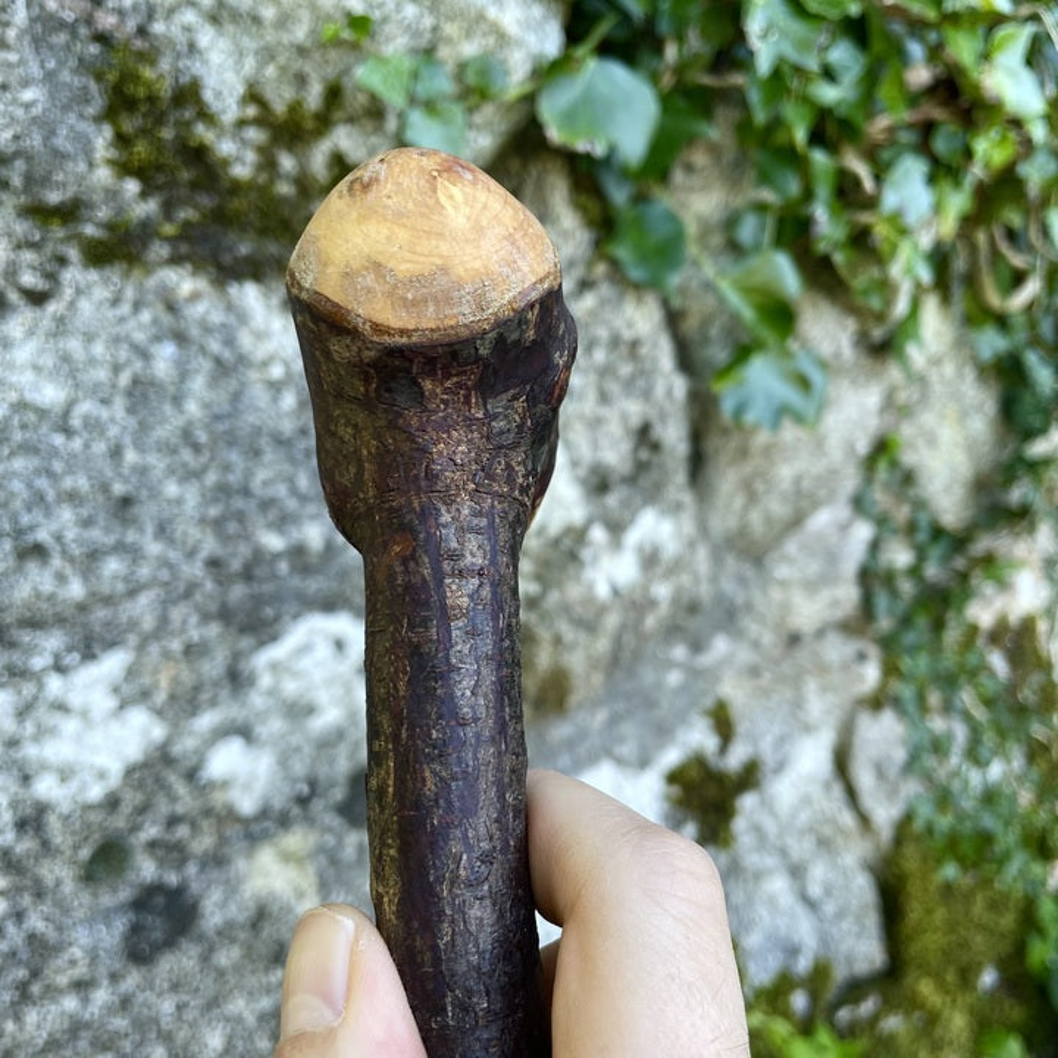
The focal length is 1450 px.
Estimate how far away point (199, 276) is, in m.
0.272
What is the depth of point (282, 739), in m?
0.298
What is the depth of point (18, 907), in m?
0.262
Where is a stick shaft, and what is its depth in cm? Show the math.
Position in the image: (445, 648)
Endpoints: (434, 348), (463, 1054)
Size in pixels = sqrt((463 - 434)**2 + (1054 - 348)**2) = 707 px
True size ~ 9.8 cm
Distance from the camera = focal length * true size / size in pixels = 1450 * 9.8 / 707 = 20.1 cm
